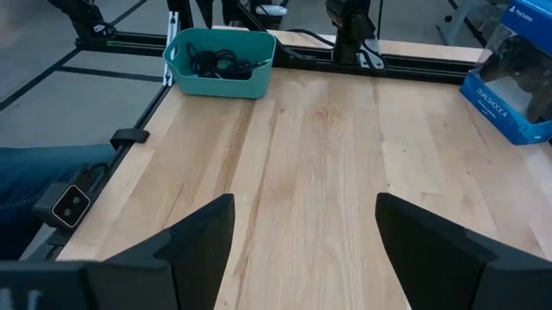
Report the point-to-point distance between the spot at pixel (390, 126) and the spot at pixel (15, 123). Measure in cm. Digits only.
204.7
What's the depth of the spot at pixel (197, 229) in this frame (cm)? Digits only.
7.3
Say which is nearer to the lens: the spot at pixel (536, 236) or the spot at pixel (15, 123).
spot at pixel (536, 236)
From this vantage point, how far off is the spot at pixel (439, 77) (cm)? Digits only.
58.3
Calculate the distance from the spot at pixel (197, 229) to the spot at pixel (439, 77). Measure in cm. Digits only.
65.2
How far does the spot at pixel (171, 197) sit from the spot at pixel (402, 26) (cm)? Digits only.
273.0
